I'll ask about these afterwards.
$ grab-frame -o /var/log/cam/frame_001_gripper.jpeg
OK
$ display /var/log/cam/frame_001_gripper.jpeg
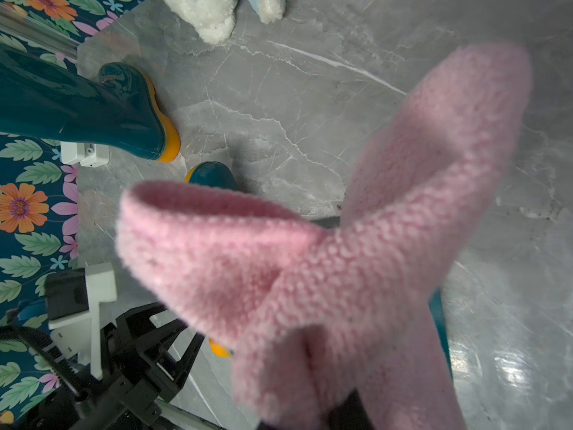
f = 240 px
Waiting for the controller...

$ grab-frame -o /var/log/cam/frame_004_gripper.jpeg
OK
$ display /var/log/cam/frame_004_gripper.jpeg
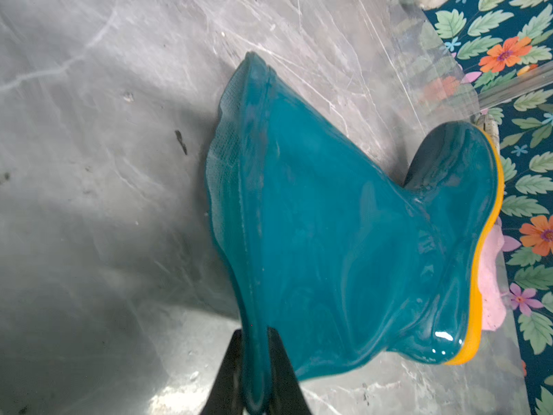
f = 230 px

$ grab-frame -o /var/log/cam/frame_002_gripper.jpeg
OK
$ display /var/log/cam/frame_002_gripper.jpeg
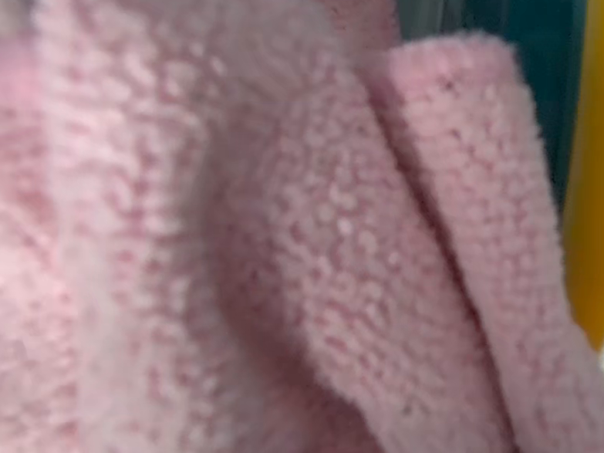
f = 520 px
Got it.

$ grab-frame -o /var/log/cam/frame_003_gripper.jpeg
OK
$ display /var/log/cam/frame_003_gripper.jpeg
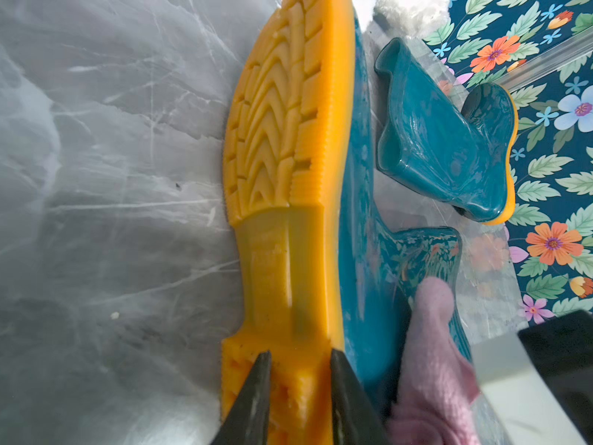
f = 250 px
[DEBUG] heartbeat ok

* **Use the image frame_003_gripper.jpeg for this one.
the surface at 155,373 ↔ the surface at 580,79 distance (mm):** 791
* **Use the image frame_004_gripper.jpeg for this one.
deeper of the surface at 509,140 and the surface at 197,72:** surface at 509,140
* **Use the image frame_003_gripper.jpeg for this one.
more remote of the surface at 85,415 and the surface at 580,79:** surface at 580,79
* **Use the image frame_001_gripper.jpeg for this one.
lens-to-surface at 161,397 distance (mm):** 252
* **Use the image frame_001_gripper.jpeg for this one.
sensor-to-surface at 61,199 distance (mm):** 660
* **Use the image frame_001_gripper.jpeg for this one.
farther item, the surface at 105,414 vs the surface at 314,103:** surface at 314,103
